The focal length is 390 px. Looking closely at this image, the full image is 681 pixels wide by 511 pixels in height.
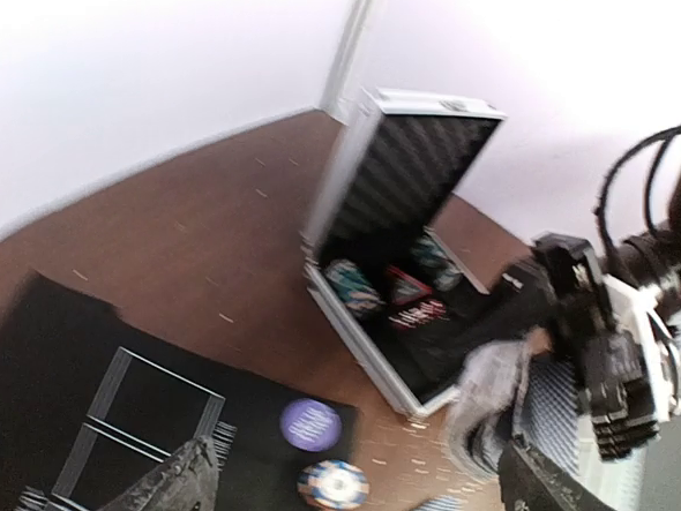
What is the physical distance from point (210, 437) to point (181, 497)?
0.843 ft

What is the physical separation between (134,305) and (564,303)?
38.5cm

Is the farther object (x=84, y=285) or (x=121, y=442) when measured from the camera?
(x=84, y=285)

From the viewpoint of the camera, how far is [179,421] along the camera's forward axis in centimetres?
29.6

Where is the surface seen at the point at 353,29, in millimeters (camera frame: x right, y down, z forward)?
(25, -496, 754)

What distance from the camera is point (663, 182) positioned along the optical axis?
50.4cm

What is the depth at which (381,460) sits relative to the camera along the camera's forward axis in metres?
0.331

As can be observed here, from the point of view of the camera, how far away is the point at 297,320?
0.421 metres

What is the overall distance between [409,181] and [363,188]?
70 millimetres

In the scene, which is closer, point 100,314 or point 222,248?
point 100,314

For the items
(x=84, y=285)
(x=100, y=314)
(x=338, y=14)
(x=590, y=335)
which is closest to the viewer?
(x=590, y=335)

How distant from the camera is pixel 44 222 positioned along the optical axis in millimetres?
397

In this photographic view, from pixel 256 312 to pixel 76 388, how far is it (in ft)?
0.672

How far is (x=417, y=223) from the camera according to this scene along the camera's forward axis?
538 mm

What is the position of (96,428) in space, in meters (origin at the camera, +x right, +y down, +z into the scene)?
(-0.210, 0.145, 0.265)

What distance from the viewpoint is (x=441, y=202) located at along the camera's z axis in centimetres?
52.4

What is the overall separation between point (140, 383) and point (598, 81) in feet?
2.557

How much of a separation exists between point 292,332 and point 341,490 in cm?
18.3

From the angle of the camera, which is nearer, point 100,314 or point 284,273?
point 100,314

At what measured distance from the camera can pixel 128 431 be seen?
0.274 m

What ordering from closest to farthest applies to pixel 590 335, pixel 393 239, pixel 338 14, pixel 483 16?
pixel 590 335 < pixel 393 239 < pixel 483 16 < pixel 338 14

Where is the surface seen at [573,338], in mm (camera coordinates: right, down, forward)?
(118, 42, 169)

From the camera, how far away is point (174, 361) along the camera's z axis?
0.331 meters
